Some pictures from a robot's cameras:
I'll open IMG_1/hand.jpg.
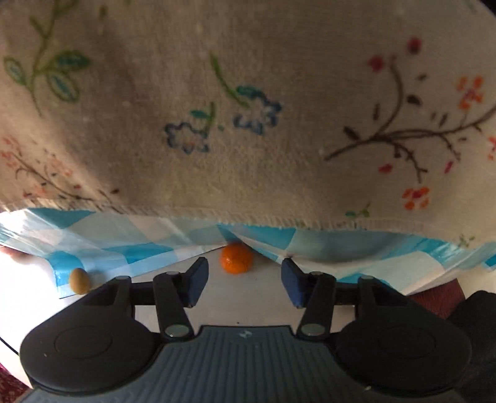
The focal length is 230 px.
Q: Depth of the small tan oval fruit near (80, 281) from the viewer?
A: 18.8 centimetres.
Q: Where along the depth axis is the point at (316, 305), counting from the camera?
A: 6.9 centimetres.
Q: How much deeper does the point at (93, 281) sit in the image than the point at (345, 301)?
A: 12.2 centimetres.
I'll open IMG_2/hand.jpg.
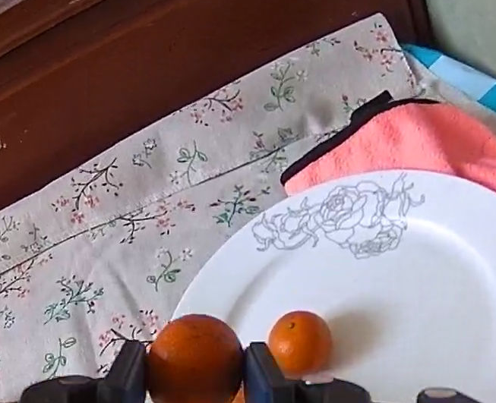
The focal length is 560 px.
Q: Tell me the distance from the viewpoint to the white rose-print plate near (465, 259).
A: 26.6 centimetres.
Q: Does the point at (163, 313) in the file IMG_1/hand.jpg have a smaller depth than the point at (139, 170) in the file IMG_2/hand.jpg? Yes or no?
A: Yes.
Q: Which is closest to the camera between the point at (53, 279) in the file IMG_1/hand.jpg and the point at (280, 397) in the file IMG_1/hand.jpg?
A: The point at (280, 397) in the file IMG_1/hand.jpg.
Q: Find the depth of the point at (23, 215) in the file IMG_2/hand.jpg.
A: 42.6 centimetres.
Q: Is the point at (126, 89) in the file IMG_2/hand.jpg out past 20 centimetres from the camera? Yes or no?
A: Yes.
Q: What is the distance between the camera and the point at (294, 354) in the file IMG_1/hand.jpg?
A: 4.6 centimetres.
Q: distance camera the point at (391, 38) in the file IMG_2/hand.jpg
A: 44.3 centimetres.
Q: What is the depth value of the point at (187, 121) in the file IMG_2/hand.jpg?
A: 42.8 centimetres.
